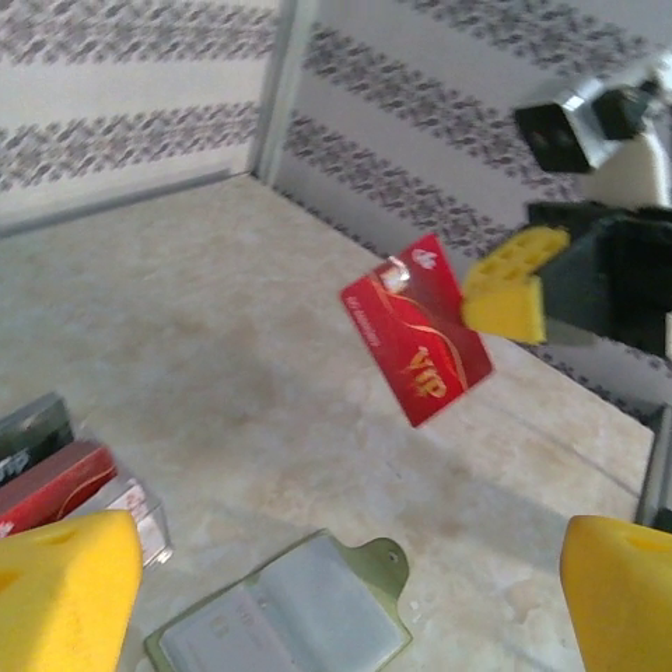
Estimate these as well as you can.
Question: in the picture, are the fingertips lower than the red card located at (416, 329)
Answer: Yes.

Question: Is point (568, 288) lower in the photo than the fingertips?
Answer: No.

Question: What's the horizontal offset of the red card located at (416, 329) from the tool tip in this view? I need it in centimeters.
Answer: It's 3 centimeters to the right.

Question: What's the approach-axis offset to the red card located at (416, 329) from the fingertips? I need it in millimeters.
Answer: 166 millimeters forward.

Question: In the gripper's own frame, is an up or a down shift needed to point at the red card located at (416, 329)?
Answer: It's down in the gripper's frame.

